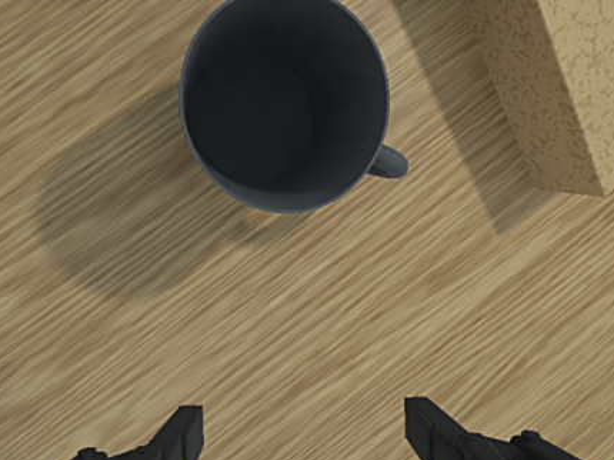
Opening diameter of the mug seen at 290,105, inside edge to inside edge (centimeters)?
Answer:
Around 7.9cm
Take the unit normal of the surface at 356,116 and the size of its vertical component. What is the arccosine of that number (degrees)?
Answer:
Around 87°
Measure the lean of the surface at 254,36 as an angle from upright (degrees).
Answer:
Around 5°
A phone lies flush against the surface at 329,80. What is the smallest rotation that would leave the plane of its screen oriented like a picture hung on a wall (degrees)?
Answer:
Around 4°
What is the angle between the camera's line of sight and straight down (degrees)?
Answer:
Around 20°
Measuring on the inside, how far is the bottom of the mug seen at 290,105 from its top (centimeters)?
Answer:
Around 8.3cm
